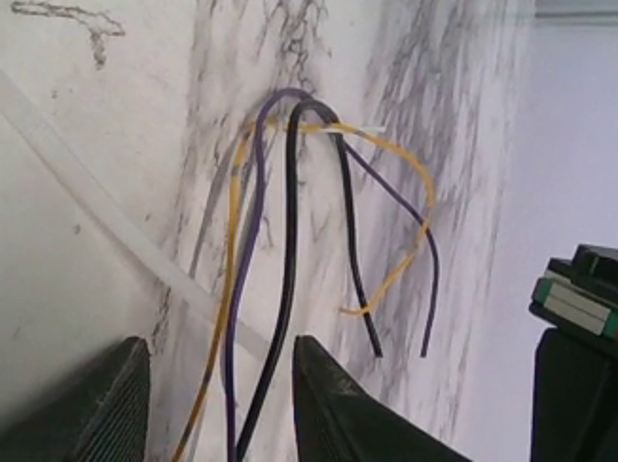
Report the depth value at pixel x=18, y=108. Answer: 0.113 m
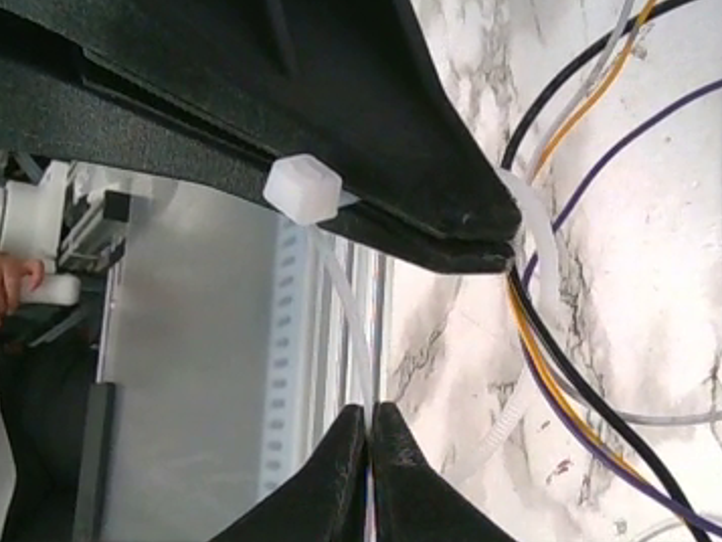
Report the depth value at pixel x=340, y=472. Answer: 0.106 m
